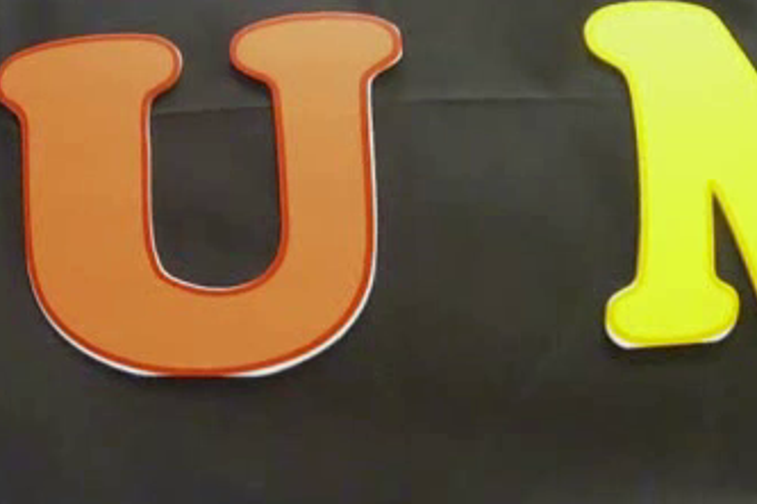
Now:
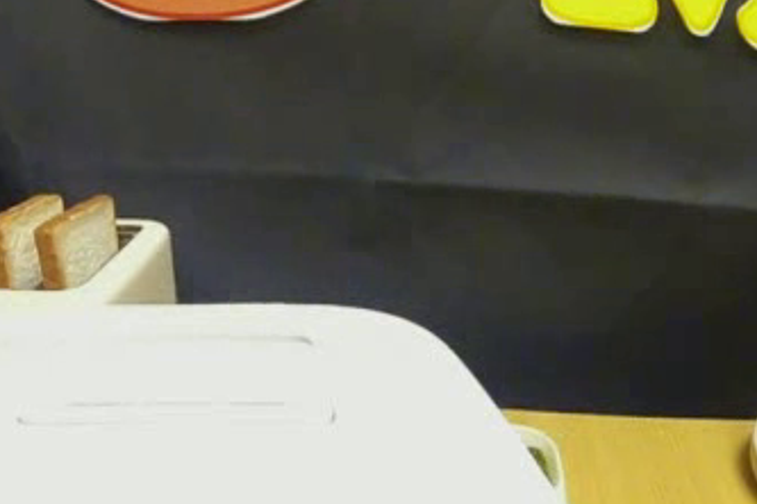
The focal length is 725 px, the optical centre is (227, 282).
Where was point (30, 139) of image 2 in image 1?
out of view
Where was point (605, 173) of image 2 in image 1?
[671, 502]
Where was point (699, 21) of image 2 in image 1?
out of view
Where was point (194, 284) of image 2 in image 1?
out of view
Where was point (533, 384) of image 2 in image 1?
out of view
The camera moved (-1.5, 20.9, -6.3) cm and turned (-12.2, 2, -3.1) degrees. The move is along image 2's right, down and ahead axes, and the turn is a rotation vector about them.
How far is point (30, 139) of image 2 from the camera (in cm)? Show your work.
Same point in image 1: out of view, so can't triangulate
Estimated depth ≈ 62.0 cm
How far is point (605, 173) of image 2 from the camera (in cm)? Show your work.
Same point in image 1: (671, 502)
Lens distortion: too large to triangulate
Estimated depth ≈ 55.1 cm
